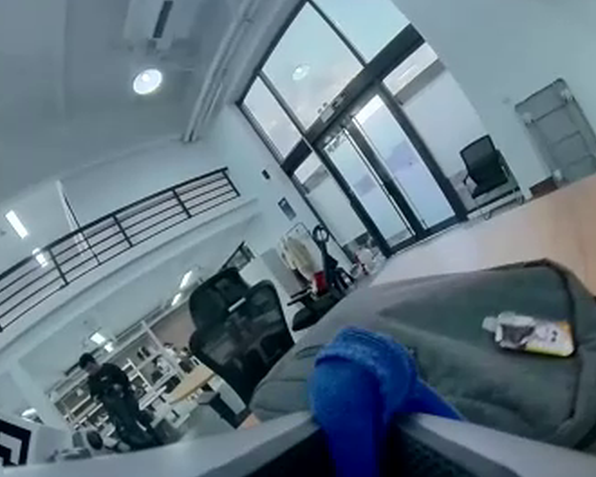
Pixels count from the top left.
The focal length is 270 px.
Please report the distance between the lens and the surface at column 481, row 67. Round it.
261 cm
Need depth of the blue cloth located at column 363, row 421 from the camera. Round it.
8 cm
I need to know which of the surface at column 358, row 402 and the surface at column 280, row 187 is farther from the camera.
The surface at column 280, row 187
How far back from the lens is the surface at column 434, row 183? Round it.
391 cm
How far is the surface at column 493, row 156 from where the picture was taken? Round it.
290 cm
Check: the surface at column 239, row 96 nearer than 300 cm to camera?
Nope
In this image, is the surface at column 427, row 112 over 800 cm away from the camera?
Nope
